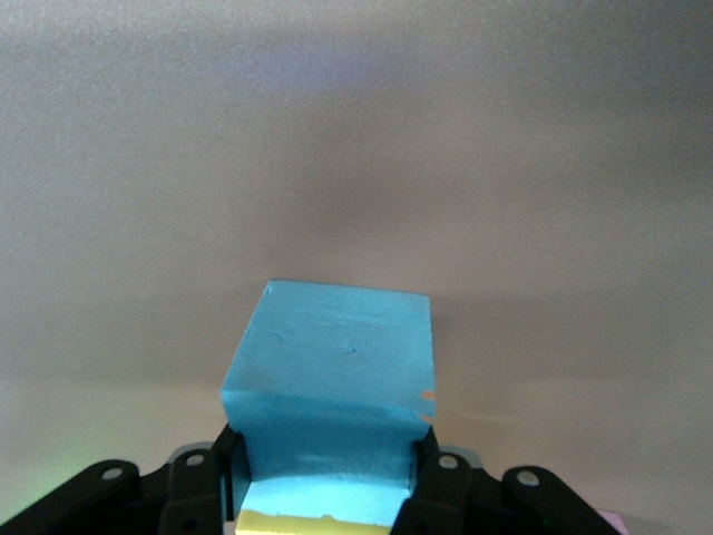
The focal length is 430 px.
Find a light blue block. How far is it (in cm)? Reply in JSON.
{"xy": [328, 389], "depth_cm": 12.4}
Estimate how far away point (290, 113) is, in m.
0.132
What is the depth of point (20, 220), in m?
0.161
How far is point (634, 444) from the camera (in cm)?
19.9
